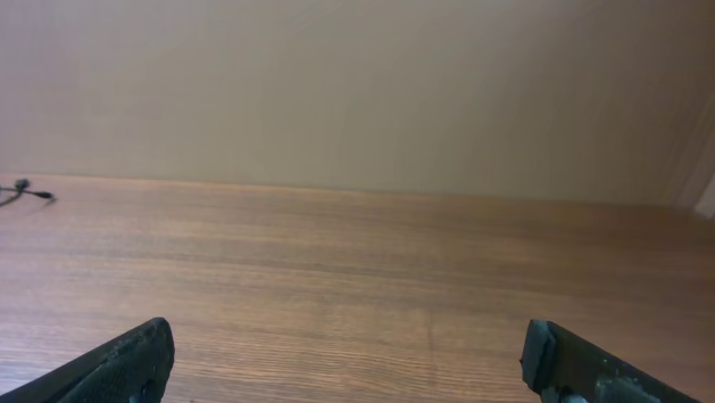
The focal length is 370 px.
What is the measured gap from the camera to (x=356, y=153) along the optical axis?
60.9 cm

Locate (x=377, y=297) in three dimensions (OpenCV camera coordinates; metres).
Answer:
(0.022, 0.101, 0.387)

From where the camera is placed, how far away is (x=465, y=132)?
585mm

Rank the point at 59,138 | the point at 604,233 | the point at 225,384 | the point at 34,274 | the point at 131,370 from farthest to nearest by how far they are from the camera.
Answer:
the point at 59,138 > the point at 604,233 > the point at 34,274 > the point at 225,384 > the point at 131,370

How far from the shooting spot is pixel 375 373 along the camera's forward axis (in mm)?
303

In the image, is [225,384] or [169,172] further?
[169,172]

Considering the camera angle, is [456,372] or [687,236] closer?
[456,372]

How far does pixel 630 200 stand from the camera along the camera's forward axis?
2.028ft

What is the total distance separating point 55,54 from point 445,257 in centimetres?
65.9

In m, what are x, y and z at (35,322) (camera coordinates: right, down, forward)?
(-0.300, 0.113, 0.337)

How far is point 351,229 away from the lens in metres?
0.513

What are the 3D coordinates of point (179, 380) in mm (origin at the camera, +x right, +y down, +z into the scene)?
(-142, 142, 289)

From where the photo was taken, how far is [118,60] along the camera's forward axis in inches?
22.18

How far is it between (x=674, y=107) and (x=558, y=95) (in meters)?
0.173

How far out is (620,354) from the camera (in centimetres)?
33.0

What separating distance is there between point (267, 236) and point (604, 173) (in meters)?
0.541

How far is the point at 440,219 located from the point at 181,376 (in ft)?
1.266

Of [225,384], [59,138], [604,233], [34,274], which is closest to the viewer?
[225,384]

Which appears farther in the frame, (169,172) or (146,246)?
(169,172)

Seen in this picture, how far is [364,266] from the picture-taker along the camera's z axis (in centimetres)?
43.4

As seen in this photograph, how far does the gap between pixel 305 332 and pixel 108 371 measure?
0.286 meters

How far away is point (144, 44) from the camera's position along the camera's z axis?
1.806 feet

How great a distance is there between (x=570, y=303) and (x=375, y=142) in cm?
35.2
